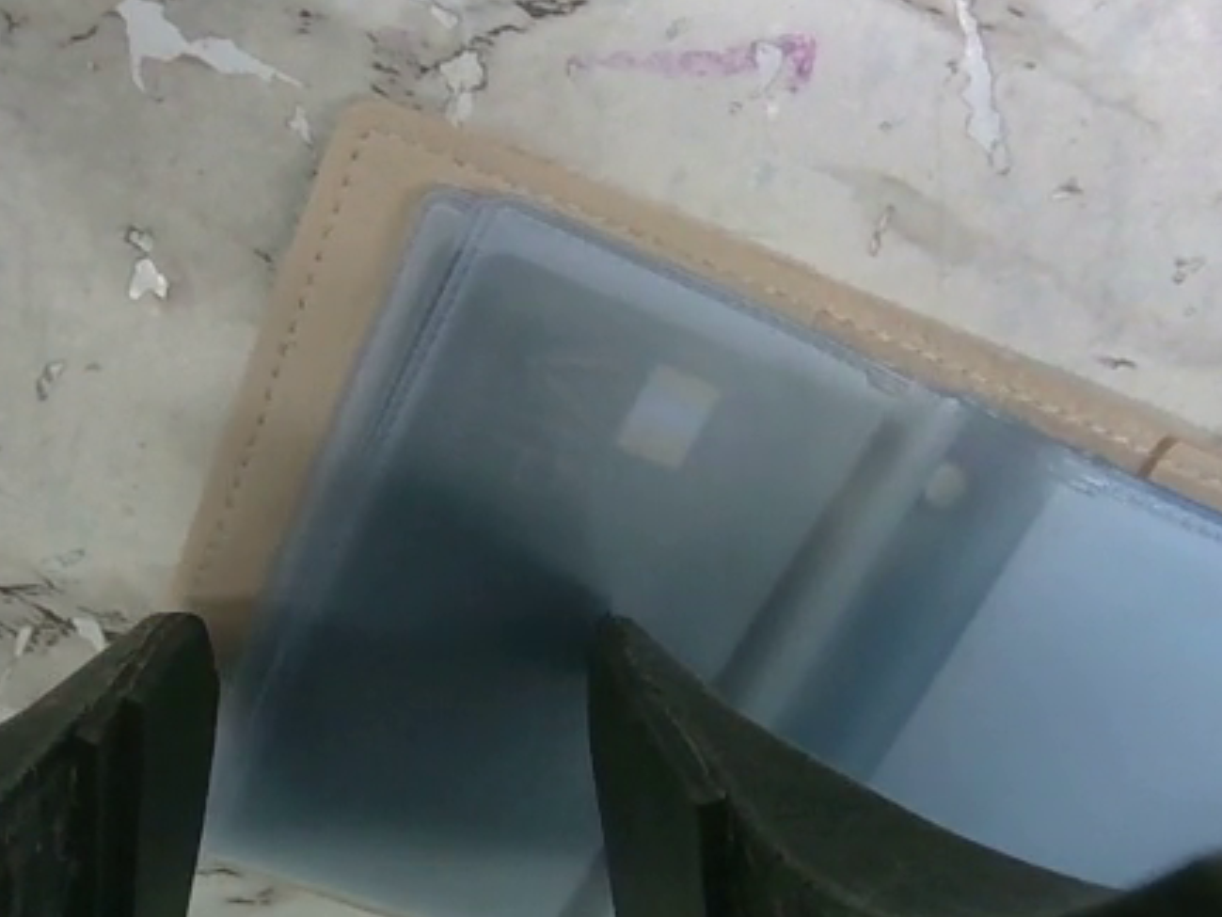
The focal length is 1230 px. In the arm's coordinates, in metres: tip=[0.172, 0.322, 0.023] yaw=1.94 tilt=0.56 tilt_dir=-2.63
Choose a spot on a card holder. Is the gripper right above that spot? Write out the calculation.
Card holder: at (1102, 639)
Where the gripper would land: (406, 610)
Error right in the picture ≈ 0.087 m
Error up in the picture ≈ -0.002 m
Picture right, in the arm's axes = (cos(yaw), sin(yaw)) = (cos(1.94), sin(1.94)) = (-0.361, 0.933)
Picture up, in the arm's axes = (-sin(yaw), cos(yaw)) = (-0.933, -0.361)
Move = error right * picture right + error up * picture up = 0.087 * (-0.361, 0.933) + (-0.002) * (-0.933, -0.361) = (-0.030, 0.082) m
Target = tip + move = (0.172, 0.322) + (-0.030, 0.082) = (0.142, 0.404) m
Distance to move = sqrt((-0.030)^2 + 0.082^2) = 0.087 m
Lined up (within 0.02 m)? 0.087 >= 0.02, so no
